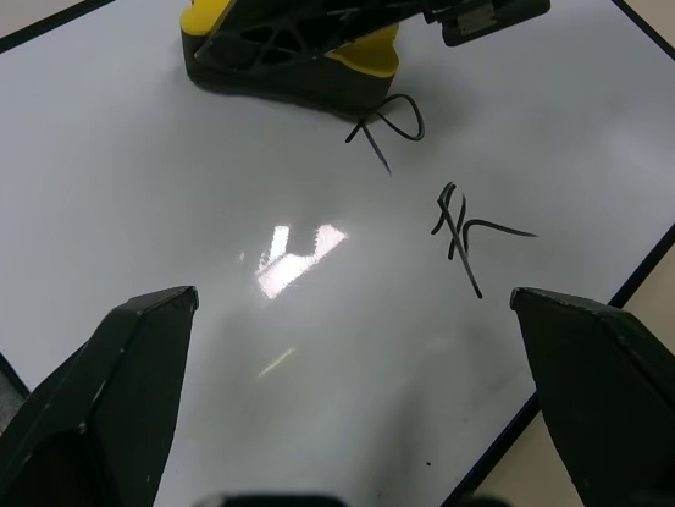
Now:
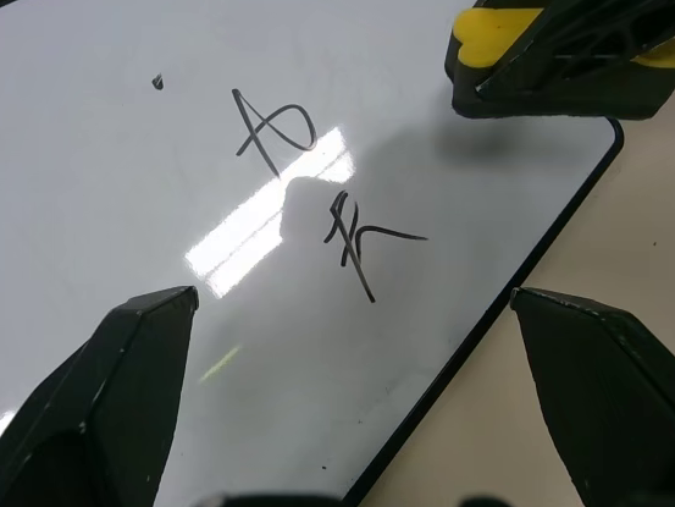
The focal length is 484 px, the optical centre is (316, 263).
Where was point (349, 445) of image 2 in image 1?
[455, 442]
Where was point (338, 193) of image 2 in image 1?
[446, 185]
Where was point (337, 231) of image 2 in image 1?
[444, 223]
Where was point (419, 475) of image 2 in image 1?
[526, 480]
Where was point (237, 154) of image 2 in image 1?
[346, 141]
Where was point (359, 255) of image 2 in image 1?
[466, 249]
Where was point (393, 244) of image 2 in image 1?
[502, 239]
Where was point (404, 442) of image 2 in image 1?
[511, 444]
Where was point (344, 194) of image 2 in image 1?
[452, 186]
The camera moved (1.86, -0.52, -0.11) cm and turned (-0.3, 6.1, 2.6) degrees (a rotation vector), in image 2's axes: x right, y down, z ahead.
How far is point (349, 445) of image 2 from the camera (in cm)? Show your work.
In image 1: (455, 442)
Lens distortion: small
Without the rotation = (455, 442) rotated by (0.3, -6.1, -2.6) degrees = (408, 430)
Parallax in x = 408 - 349 = 59 px
Pixels from centre = 408 - 316 = 92 px
Depth = (focal length * move right - pixels from centre * move ahead) / parallax = (484 * 1.86 - 92 * (-0.11)) / 59 = (900.24 - (-10.12)) / 59 = 910.36 / 59 = 15.4 cm
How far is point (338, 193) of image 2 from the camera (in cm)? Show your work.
In image 1: (446, 185)
Lens distortion: small
Without the rotation = (446, 185) rotated by (0.3, -6.1, -2.6) degrees = (389, 180)
Parallax in x = 389 - 338 = 51 px
Pixels from centre = 389 - 316 = 73 px
Depth = (focal length * move right - pixels from centre * move ahead) / parallax = (484 * 1.86 - 73 * (-0.11)) / 51 = (900.24 - (-8.03)) / 51 = 908.27 / 51 = 17.8 cm
